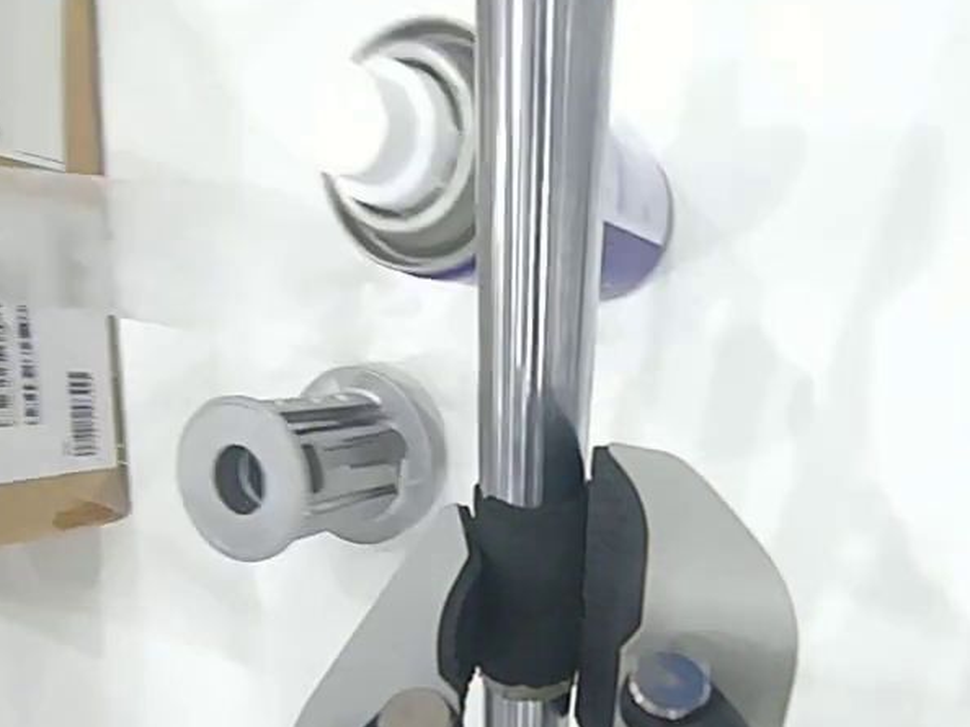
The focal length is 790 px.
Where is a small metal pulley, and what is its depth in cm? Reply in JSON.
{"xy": [307, 453], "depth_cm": 21.4}
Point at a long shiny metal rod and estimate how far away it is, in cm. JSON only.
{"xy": [539, 22], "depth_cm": 8.1}
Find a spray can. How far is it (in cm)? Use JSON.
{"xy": [418, 152], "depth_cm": 12.7}
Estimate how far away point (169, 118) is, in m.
0.282
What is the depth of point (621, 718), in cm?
8.3
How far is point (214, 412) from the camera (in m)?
0.215
